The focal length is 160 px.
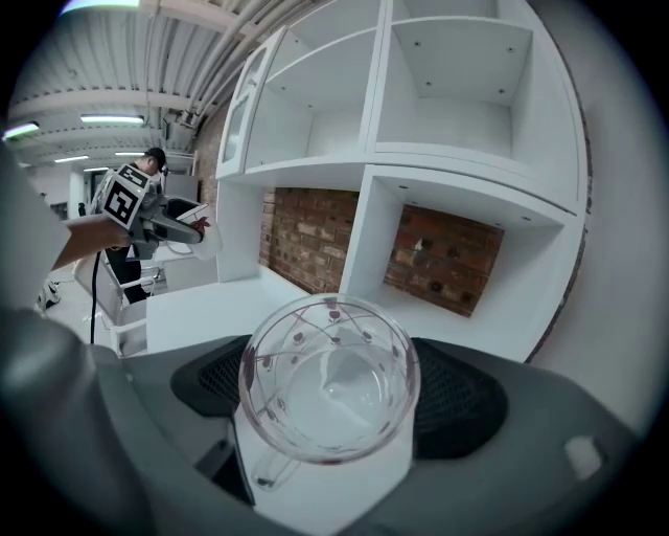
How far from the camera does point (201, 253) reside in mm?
266

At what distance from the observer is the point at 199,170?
2047 millimetres

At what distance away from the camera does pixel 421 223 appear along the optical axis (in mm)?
451

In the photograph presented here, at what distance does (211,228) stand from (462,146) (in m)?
0.61

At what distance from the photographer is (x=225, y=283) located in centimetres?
77.3

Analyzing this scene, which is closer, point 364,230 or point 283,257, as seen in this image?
point 364,230

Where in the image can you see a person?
(145, 169)

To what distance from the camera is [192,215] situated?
0.753 feet

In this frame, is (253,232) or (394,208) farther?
(253,232)

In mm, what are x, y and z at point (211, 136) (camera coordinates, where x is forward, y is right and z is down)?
(1602, -1716, -1790)

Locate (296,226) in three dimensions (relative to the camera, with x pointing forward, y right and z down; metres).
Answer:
(0.781, -0.175, -0.174)

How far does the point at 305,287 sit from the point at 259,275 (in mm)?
318

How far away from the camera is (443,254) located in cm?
42.6

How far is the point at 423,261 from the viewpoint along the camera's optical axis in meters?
0.46

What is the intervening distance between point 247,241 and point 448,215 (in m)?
0.92

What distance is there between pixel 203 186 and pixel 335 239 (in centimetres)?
249.3

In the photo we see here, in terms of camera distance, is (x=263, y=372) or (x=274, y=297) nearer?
(x=263, y=372)

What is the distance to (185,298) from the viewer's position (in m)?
0.56
